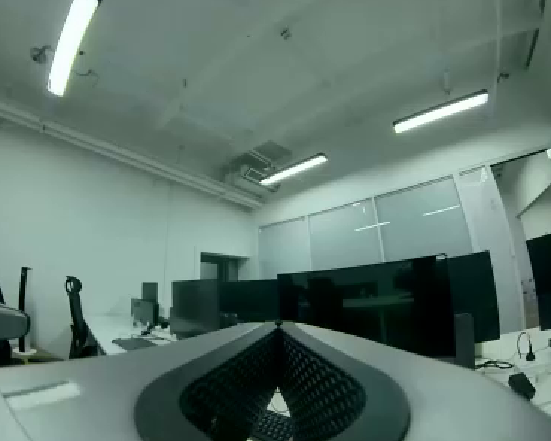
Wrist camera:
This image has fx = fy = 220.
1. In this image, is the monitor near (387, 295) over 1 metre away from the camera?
No.
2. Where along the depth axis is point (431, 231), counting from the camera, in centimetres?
Approx. 254.1 centimetres.
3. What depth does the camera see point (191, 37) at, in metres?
Approx. 1.787 metres.
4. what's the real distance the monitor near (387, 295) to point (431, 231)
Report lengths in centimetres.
Approx. 255.4 centimetres.
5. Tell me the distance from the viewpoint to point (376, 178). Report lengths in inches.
Approx. 124.3 inches.
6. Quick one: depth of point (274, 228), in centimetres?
Approx. 424.7 centimetres.
